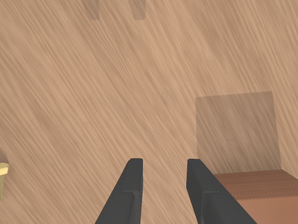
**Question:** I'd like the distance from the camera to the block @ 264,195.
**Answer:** 14.5 cm

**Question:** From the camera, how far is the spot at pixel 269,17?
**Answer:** 15.7 cm

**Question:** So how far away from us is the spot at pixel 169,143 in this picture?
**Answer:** 17.9 cm

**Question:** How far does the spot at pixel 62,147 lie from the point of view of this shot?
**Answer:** 18.1 cm

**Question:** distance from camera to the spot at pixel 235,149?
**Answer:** 17.9 cm

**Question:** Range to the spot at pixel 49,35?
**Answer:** 16.2 cm

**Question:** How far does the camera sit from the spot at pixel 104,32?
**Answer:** 16.1 cm

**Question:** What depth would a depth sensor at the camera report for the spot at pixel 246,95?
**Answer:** 16.9 cm

